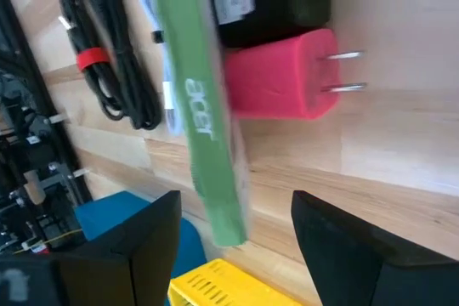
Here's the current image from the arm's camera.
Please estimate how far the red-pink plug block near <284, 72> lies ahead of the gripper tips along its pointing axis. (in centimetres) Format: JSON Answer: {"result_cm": 1.4}
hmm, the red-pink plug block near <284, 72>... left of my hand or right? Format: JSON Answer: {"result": "right"}
